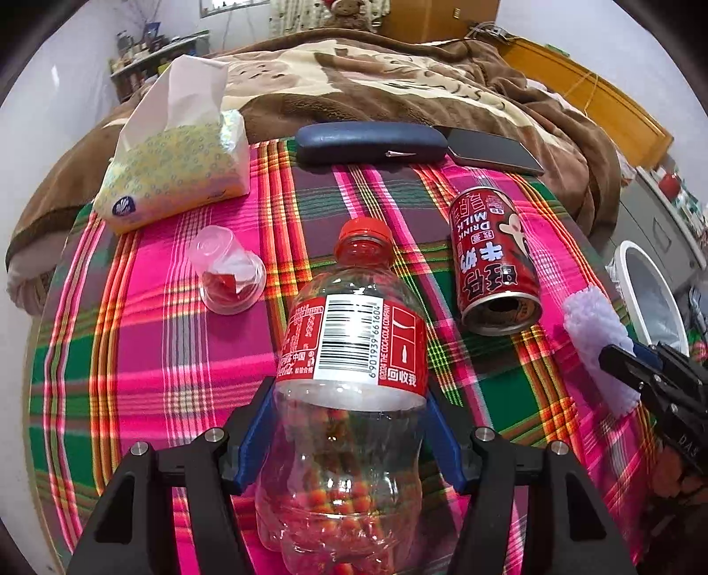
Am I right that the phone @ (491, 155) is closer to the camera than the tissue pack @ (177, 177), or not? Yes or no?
No

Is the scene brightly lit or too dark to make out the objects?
The scene is brightly lit and the objects are easy to make out.

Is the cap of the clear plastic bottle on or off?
On

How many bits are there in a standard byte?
Eight

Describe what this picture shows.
A black gripper with blue pads is around a clear plastic bottle above a plaid cloth holding a red can, a tissue pack and other small items, with a bed behind.

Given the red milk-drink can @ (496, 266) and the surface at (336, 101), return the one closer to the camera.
The red milk-drink can @ (496, 266)

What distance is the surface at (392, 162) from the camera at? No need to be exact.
0.22 m

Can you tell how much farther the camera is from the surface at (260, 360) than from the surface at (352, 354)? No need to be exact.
0.05 m

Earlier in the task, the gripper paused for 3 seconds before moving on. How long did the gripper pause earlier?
3 seconds

